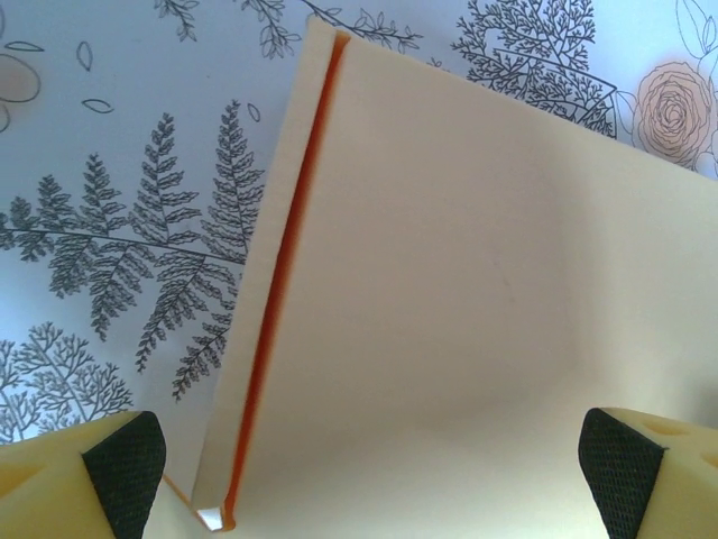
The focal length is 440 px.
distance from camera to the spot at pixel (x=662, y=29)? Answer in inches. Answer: Approximately 6.2 inches.
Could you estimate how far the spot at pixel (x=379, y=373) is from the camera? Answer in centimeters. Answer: Looks like 9.8 centimeters.
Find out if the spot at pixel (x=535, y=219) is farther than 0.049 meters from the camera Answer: yes
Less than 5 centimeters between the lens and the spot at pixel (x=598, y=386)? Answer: no
